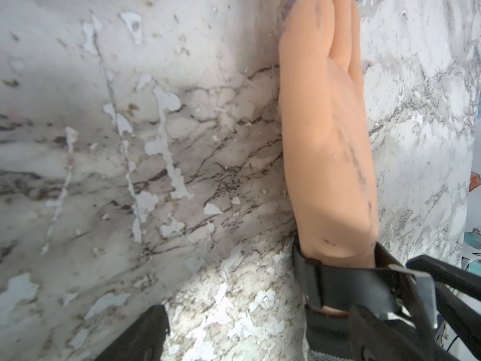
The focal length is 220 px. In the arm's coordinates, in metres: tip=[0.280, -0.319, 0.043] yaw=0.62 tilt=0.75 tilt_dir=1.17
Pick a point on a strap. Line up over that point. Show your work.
Strap: pixel (336, 287)
Spot straight below the gripper: (223, 287)
Offset right in the image: about 0.044 m
Offset up in the image: about 0.001 m
Image right, in the arm's axes = (cos(yaw), sin(yaw)) = (cos(0.62), sin(0.62)) = (0.814, 0.581)
Image up, in the arm's axes = (-sin(yaw), cos(yaw)) = (-0.581, 0.814)
Move = offset right * image right + offset up * image up = 0.044 * (0.814, 0.581) + 0.001 * (-0.581, 0.814) = (0.035, 0.026) m
New position = tip + move = (0.280, -0.319) + (0.035, 0.026) = (0.315, -0.293) m
Length of the move = sqrt(0.035^2 + 0.026^2) = 0.044 m
Lined up already (within 0.02 m)? 0.044 >= 0.02, so no
